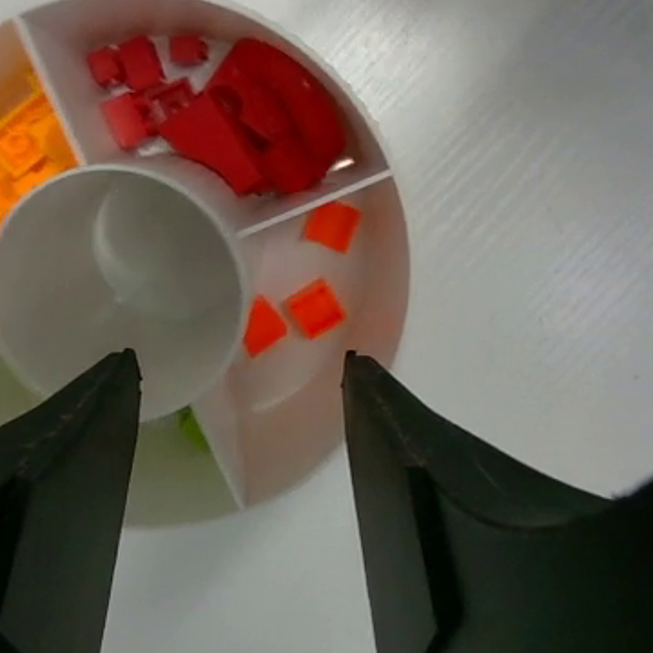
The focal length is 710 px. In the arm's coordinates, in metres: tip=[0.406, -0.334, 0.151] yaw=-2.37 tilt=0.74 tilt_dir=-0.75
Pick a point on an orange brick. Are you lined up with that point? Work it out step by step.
Orange brick: pixel (312, 307)
Where the gripper would land if lowered vertically: (244, 348)
Gap right in the image ≈ 0.018 m
Gap up in the image ≈ -0.005 m, after correcting for the viewing angle (in raw pixels, the point is above the landing spot)
Image right, in the arm's axes = (cos(yaw), sin(yaw)) = (cos(-2.37), sin(-2.37)) = (-0.717, -0.697)
Image up, in the arm's axes = (-sin(yaw), cos(yaw)) = (0.697, -0.717)
Move = gap right × image right + gap up × image up = 0.018 × (-0.717, -0.697) + (-0.005) × (0.697, -0.717) = (-0.016, -0.009) m
Target = tip + move = (0.406, -0.334) + (-0.016, -0.009) = (0.390, -0.343) m
Length of the move = √((-0.016)² + (-0.009)²) = 0.018 m
Lined up (within 0.02 m)? 0.018 < 0.02, so yes
